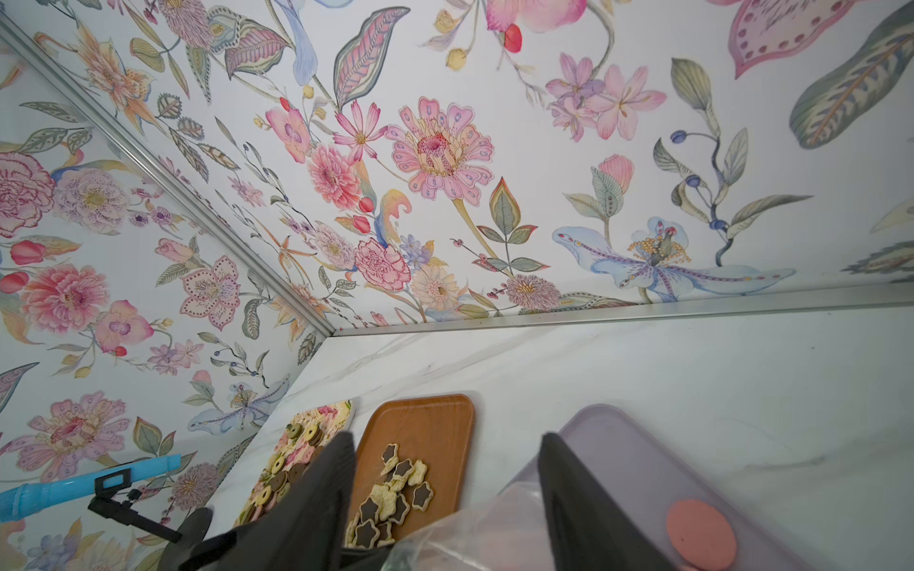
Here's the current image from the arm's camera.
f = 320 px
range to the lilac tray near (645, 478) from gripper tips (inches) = 2.0
